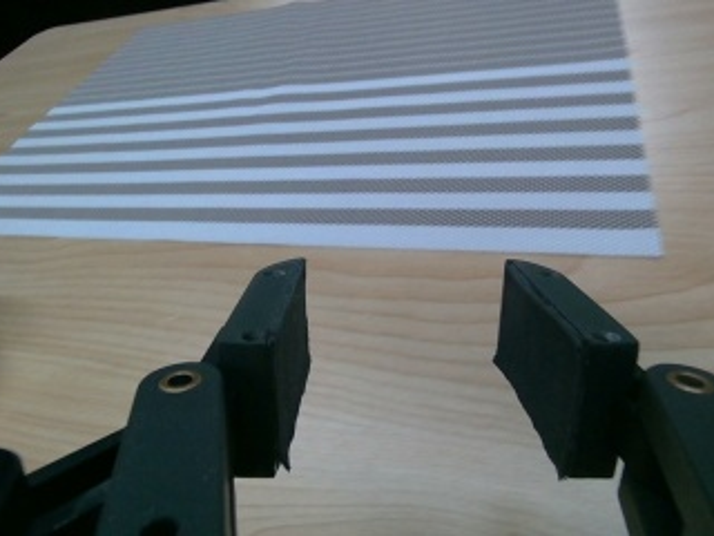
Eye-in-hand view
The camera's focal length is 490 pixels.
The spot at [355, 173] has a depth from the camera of 26.3 centimeters.
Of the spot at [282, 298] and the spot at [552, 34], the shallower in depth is the spot at [282, 298].
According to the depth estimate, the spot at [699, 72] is 24.9 centimeters from the camera.
